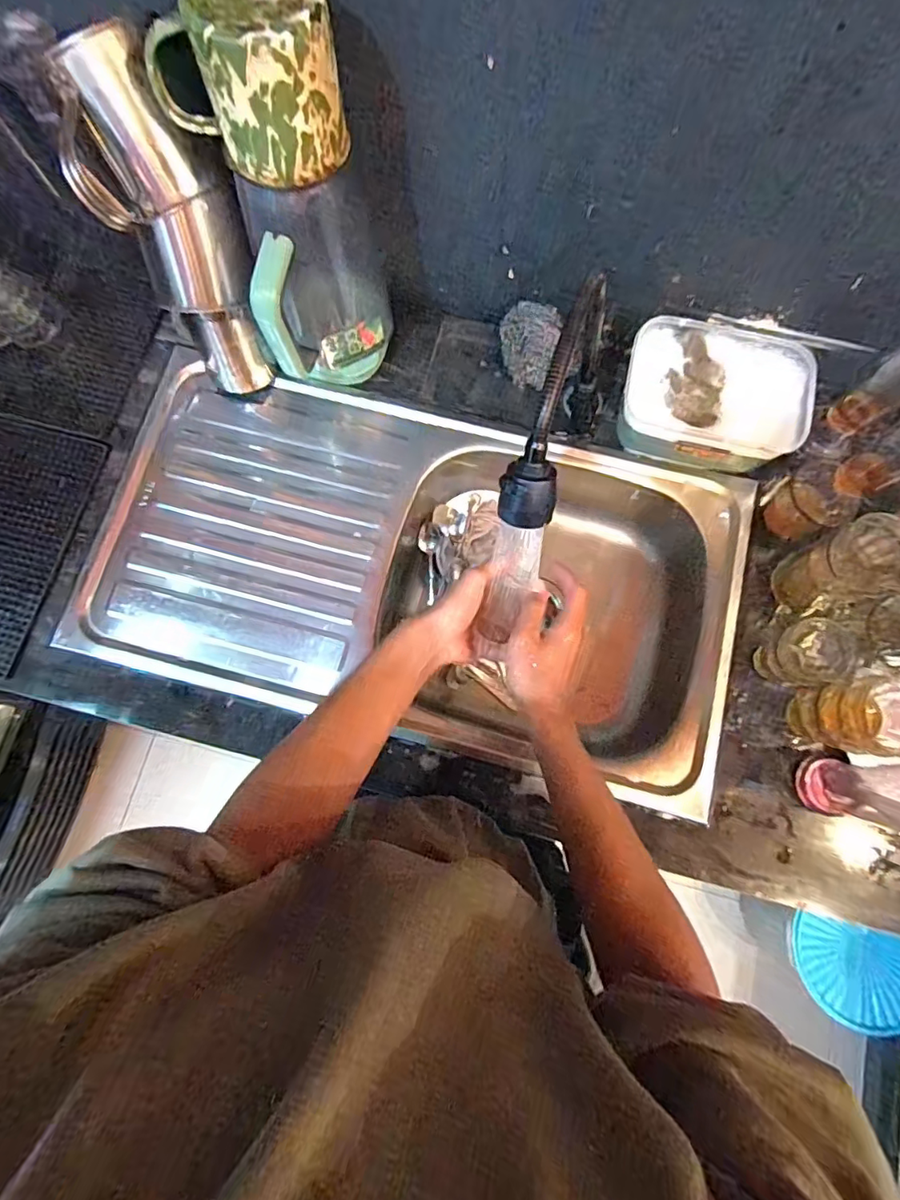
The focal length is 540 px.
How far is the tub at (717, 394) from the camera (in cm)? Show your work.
Edge pixels: (624, 379), (812, 417)
Physical size ≈ 22.5 cm
Size in pixels = √((812 - 624)² + (417 - 379)²) = 192 px
Depth = focal length × physical size / size in pixels = 540 × 22.5 / 192 = 63.3 cm
